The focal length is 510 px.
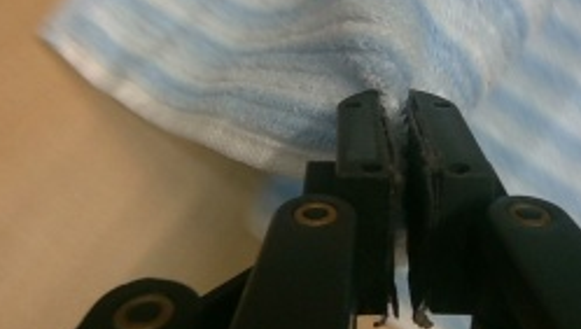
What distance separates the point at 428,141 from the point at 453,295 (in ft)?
0.09

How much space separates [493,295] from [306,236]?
0.03 m

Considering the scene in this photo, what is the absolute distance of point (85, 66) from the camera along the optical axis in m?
0.20

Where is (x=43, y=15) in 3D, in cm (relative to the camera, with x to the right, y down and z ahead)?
(-9.8, -6.0, 20.9)

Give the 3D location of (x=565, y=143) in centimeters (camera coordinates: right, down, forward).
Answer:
(10.4, -0.8, 18.1)

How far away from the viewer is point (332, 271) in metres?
0.06

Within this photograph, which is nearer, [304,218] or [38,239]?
[304,218]

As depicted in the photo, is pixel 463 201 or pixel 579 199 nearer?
pixel 463 201

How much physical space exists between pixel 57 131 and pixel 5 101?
0.96 inches

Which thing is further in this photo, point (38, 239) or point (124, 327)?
point (38, 239)

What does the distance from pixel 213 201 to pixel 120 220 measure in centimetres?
3.4

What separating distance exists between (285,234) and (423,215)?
0.082ft

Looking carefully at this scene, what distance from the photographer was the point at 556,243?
2.52 inches

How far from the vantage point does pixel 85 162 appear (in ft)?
0.64

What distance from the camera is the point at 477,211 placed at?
77 mm

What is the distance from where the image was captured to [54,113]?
0.20 metres

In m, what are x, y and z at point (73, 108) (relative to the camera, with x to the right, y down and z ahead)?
(-0.081, -0.022, 0.200)

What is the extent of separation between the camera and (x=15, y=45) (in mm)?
207

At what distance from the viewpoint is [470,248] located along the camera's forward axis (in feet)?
0.26

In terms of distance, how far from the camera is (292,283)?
2.44 inches
